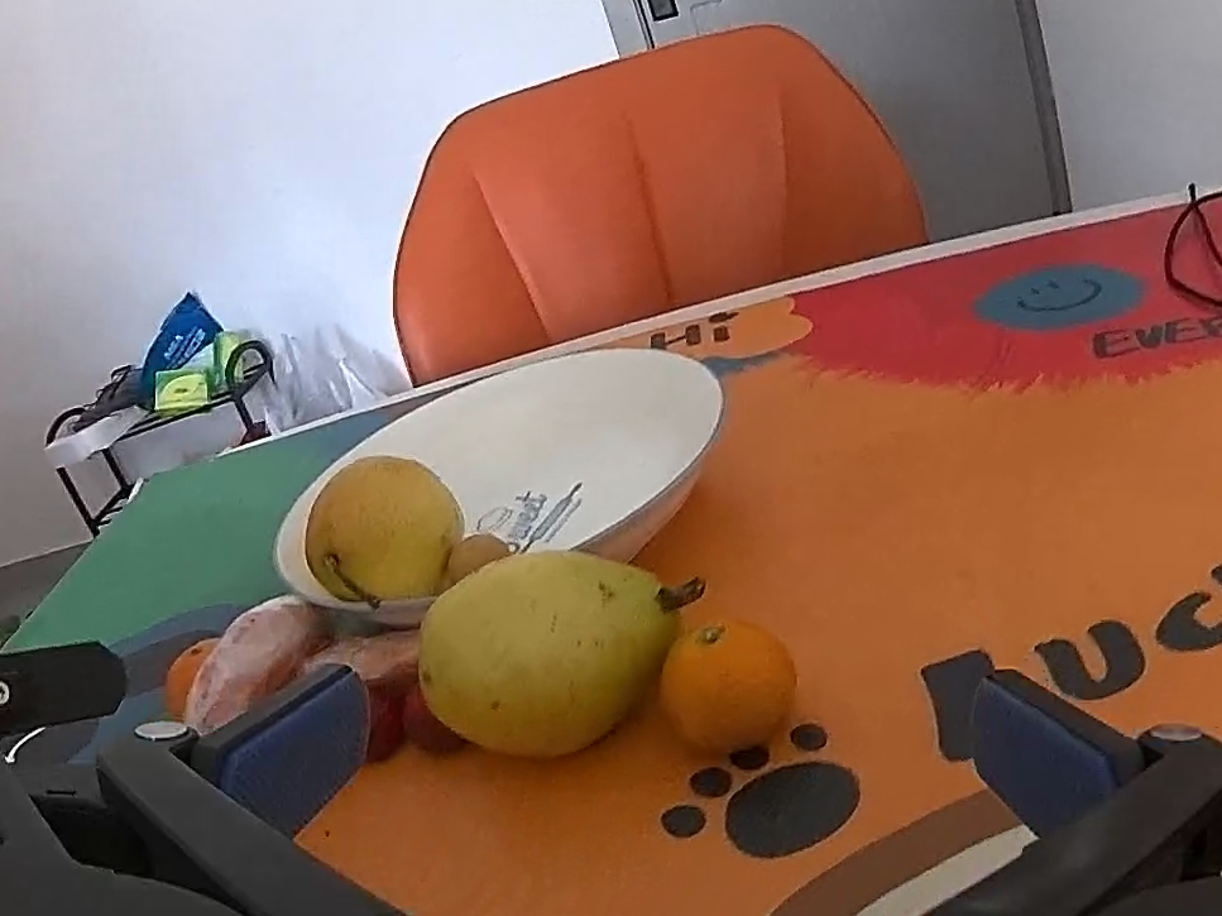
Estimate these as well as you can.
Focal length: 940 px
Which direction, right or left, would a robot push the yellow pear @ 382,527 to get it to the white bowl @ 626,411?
Right
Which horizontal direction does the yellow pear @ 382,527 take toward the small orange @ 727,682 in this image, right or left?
Right
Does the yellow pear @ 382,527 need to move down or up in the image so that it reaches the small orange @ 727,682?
Down
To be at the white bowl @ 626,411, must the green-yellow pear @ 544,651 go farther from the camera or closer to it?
Farther
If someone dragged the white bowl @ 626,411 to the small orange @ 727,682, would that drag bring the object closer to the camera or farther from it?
Closer
